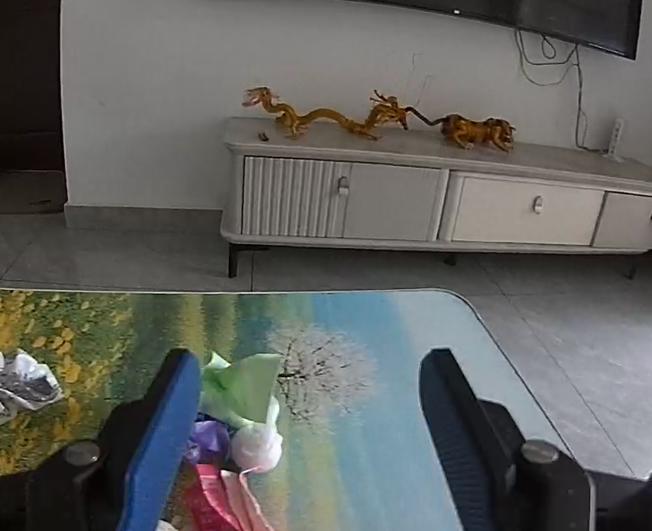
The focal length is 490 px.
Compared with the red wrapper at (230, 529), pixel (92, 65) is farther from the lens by 43.2 inches.
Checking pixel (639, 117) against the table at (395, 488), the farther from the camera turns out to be pixel (639, 117).
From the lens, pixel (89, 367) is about 14.7 inches away.
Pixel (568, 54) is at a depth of 58.6 inches.
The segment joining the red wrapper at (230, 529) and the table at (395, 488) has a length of 4.7 inches.
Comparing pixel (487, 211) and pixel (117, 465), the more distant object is pixel (487, 211).
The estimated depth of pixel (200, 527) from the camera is 9.5 inches.
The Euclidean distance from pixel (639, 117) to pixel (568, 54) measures 18.9 inches.
